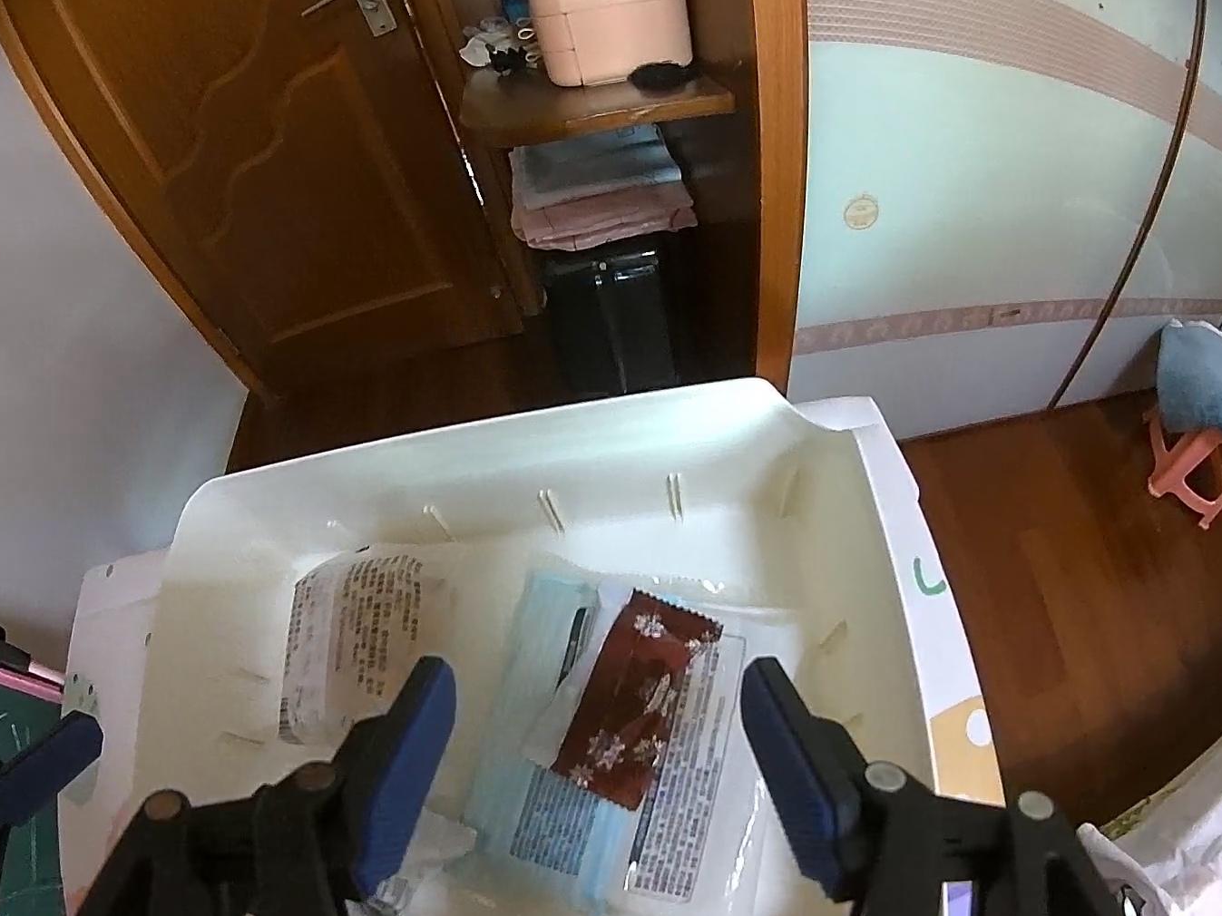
On screen, is the blue-and-white pack located at 568,813 positioned down or up compared with the bin located at 231,514? -> Down.
Seen in the photo, is the bin located at 231,514 positioned left or right of the blue-and-white pack located at 568,813? -> Left.
Does the dark brown packet located at 641,713 have a width below 2 cm? -> No.
To get the dark brown packet located at 641,713 over to the bin located at 231,514, would it have to go right or left in the image? -> Left.
Direction in the image for moving the bin located at 231,514 to the dark brown packet located at 641,713? Answer up or down. -> Down.
